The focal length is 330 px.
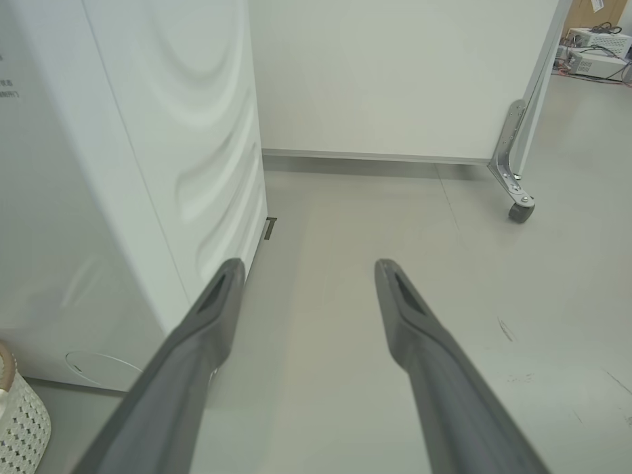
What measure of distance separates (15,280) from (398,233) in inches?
27.55

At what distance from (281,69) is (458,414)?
920mm

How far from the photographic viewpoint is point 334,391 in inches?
18.79

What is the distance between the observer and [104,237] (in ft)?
0.81

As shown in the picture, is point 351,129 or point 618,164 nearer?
point 351,129

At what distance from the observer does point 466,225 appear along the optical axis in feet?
2.71

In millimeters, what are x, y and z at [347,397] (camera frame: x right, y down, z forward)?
(45, 233, 471)

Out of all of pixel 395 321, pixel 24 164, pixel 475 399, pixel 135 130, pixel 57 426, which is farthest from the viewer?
pixel 57 426

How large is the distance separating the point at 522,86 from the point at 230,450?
3.230 feet

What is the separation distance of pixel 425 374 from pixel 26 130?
0.26 m

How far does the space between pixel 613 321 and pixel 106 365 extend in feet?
2.67

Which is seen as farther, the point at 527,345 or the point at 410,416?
the point at 527,345

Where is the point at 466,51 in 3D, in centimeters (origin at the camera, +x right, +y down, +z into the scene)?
(34.1, -42.4, 80.9)

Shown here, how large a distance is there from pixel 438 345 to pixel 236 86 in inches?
20.81

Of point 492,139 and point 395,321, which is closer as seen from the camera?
point 395,321

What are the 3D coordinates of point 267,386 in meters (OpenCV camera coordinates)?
(-0.074, 0.224, 0.479)

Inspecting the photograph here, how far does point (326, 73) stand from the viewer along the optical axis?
85.7 centimetres

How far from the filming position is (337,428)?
0.43 m

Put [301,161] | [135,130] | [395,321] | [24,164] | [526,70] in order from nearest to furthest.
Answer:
[395,321] → [24,164] → [135,130] → [526,70] → [301,161]

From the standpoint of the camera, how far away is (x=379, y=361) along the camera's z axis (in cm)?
52.0

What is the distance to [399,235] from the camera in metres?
0.79

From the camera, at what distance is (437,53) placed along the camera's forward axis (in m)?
0.81

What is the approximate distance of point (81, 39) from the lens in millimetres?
203
